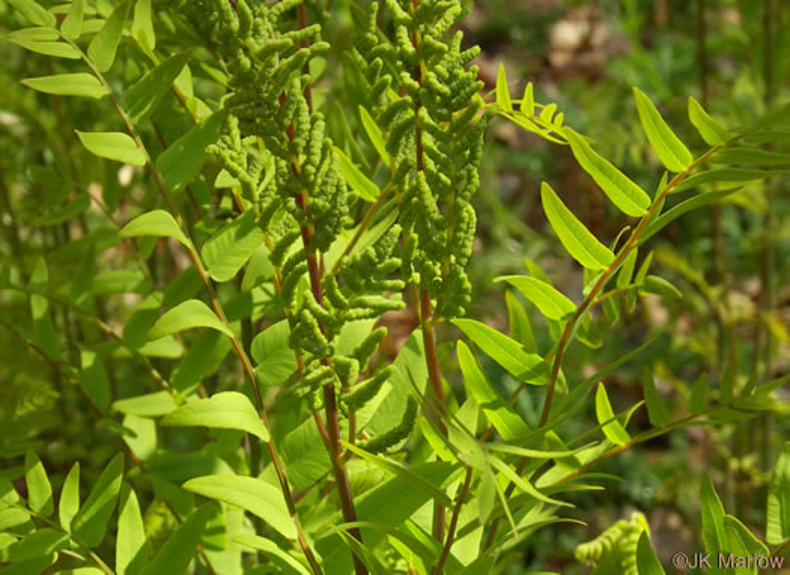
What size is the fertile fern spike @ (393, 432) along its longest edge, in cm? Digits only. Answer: 2.6
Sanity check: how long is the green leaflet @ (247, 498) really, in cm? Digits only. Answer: 4.7
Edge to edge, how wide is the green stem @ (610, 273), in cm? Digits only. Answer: 0.3
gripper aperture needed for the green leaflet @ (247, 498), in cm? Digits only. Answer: 1.4
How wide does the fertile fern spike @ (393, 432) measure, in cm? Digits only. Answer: 0.6
